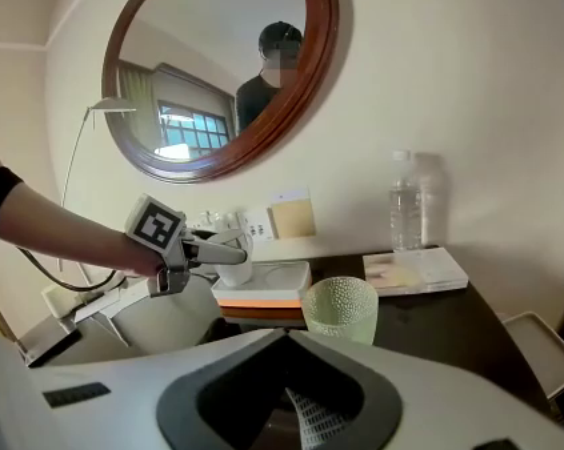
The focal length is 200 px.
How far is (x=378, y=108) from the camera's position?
359mm

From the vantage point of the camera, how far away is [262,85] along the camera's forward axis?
40.0 centimetres

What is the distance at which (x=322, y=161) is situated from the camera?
429mm

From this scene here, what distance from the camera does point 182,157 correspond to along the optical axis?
51.1cm

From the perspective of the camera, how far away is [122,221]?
0.698 meters

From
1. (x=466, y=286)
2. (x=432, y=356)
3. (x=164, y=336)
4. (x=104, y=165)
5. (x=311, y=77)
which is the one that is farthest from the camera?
(x=104, y=165)

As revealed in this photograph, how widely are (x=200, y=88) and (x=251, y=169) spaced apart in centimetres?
25.9

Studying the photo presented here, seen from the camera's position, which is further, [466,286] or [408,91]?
[408,91]

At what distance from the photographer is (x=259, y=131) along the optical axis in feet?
1.375

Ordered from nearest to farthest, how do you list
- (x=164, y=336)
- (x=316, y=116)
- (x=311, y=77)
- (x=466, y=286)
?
(x=466, y=286), (x=164, y=336), (x=311, y=77), (x=316, y=116)

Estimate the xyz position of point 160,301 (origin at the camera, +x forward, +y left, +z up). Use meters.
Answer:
(0.432, 0.297, -0.186)

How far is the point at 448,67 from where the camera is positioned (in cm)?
28.2

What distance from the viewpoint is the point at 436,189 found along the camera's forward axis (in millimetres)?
373

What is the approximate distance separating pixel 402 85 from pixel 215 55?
443 mm

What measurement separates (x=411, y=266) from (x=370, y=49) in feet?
1.480

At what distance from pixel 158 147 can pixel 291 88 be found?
42.5 cm

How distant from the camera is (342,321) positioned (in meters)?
0.221

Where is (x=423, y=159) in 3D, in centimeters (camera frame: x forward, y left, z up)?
(36.3, -30.0, 14.2)

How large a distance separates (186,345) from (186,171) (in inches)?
16.55

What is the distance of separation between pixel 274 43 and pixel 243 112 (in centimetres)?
17.7

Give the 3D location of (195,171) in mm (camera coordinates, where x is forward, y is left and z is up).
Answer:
(497, 228, 142)

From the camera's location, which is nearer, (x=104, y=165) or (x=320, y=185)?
(x=320, y=185)
